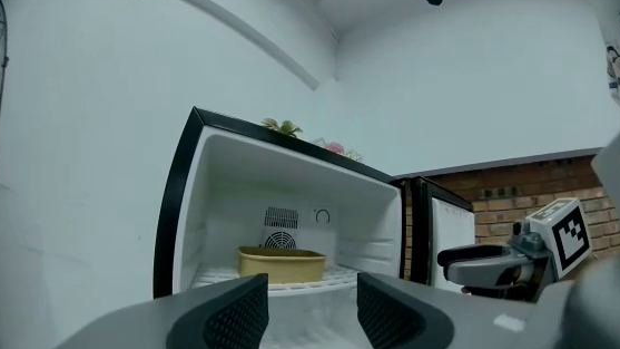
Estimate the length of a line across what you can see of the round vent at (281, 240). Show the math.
True size ~ 6.8 cm
Edge pixels: (266, 240), (294, 240)
Size in the image = 294 - 266 = 28 px
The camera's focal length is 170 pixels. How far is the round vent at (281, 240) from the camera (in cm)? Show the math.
Depth = focal length * true size / size in the image = 170 * 6.8 / 28 = 41.3 cm
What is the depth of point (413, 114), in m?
0.783
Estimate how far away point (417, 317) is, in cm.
4.3
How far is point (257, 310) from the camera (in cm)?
8.9
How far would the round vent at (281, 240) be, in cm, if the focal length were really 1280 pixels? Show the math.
Depth = focal length * true size / size in the image = 1280 * 6.8 / 28 = 310.9 cm
